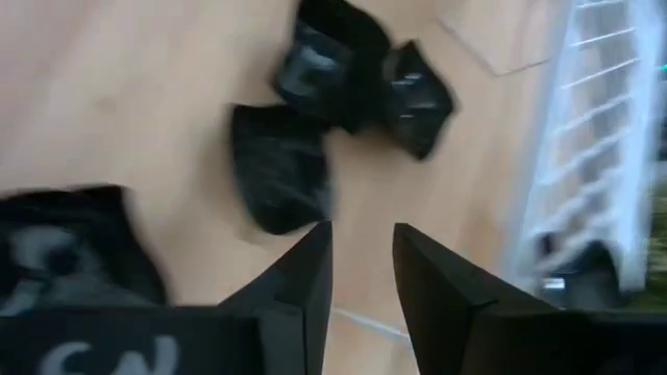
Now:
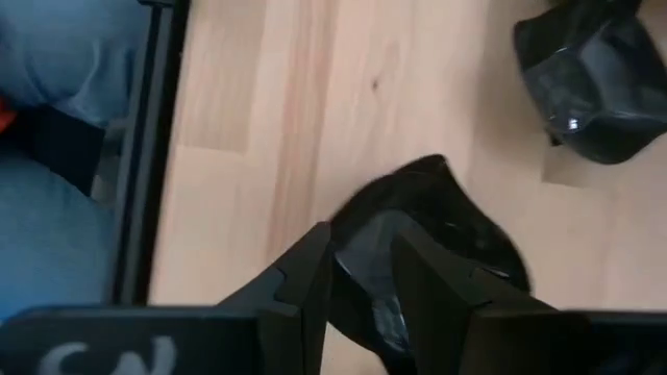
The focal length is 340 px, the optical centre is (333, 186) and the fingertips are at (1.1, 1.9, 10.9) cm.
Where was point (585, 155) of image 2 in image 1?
[260, 224]
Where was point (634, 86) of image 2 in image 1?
[308, 186]
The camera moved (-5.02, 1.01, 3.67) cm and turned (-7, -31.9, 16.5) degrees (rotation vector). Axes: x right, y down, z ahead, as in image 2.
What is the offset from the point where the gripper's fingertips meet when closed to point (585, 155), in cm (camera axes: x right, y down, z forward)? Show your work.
In image 1: (260, 224)
Lens distortion: small
With the camera's turn undone = (260, 224) rotated by (7, 31.9, -16.5) degrees = (461, 174)
Shift in x = 461 - 585 = -124 px
Pixels from centre = 461 - 333 = 128 px
Depth = (focal length * move right - pixels from centre * move ahead) / shift = (340 * (-5.02) - 128 * 3.67) / (-124) = (-1706.8 - 469.76) / (-124) = -2176.56 / (-124) = 17.6 cm
Right of the camera ~ 13.2 cm
Down from the camera ~ -1.6 cm
From the fingertips = (right, down, depth) - fingertips = (13.2, -1.6, 17.6) - (1.1, 1.9, 10.9) = (12.1, -3.5, 6.7) cm
Would closing now pinch that exact spot? no
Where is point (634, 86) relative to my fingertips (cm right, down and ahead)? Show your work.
In image 1: (308, 186)
Lens distortion: small
With the camera's turn undone = (308, 186) rotated by (7, 31.9, -16.5) degrees = (504, 119)
Shift in x = 504 - 634 = -130 px
Pixels from centre = 504 - 333 = 171 px
Depth = (focal length * move right - pixels from centre * move ahead) / shift = (340 * (-5.02) - 171 * 3.67) / (-130) = (-1706.8 - 627.57) / (-130) = -2334.37 / (-130) = 18.0 cm
Right of the camera ~ 16.1 cm
Down from the camera ~ -5.3 cm
From the fingertips = (right, down, depth) - fingertips = (16.1, -5.3, 18.0) - (1.1, 1.9, 10.9) = (15.0, -7.2, 7.1) cm
Would closing now pinch that exact spot? no
